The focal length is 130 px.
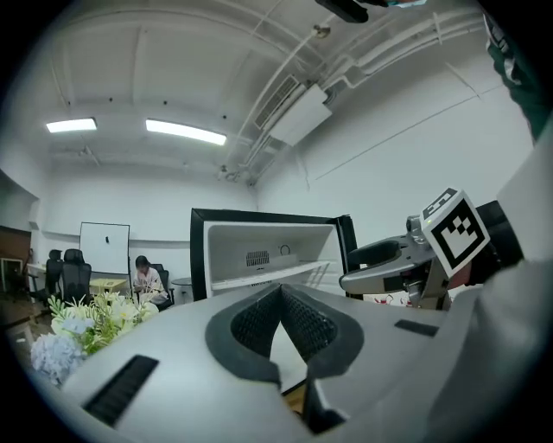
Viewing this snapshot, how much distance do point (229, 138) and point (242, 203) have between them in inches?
61.67

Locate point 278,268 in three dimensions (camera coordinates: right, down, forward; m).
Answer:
(0.001, 0.188, 0.480)

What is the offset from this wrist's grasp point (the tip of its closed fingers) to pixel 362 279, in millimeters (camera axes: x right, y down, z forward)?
(94, 19, 24)

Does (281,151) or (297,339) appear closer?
(297,339)

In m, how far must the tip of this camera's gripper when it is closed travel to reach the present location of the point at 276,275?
0.187

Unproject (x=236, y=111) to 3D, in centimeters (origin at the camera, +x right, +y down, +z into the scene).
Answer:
(-72.2, -186.5, 180.7)

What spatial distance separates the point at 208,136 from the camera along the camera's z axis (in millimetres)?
1584

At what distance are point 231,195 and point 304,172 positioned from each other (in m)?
1.920

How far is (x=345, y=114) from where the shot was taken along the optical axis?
1.526 metres

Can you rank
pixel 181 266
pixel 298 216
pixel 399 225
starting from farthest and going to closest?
pixel 181 266
pixel 399 225
pixel 298 216

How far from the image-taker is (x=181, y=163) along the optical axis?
92.40 inches

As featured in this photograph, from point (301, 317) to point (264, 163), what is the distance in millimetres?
3268

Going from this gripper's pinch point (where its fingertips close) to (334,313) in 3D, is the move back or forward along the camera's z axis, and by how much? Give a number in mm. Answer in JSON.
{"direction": "back", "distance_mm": 50}

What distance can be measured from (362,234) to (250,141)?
2.445 metres

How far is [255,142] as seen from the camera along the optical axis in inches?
90.42

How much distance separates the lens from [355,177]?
4.850ft

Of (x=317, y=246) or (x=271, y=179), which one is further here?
(x=271, y=179)

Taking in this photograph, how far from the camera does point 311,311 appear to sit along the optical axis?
69 millimetres

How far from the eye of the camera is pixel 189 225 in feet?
7.963

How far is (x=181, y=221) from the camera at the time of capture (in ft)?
7.661

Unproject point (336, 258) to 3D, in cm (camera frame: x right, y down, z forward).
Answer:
(18.6, 12.4, 38.7)

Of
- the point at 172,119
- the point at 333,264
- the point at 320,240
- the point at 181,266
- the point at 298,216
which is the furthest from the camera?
the point at 181,266

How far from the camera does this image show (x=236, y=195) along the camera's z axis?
10.551ft

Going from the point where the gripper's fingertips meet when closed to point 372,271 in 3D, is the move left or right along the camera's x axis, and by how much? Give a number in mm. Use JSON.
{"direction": "right", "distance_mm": 105}

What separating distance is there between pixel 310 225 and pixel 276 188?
248.9 centimetres

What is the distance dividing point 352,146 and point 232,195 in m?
2.759

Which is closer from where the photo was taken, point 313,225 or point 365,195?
point 313,225
